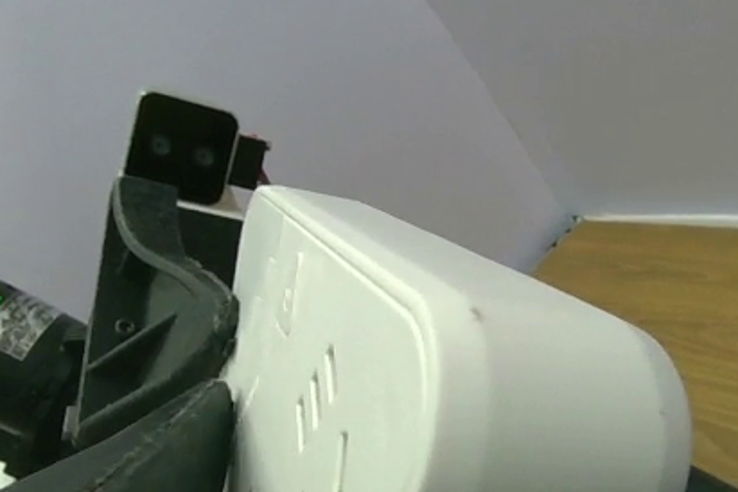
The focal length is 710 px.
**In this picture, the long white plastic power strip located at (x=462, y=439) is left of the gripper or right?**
I'm going with right.

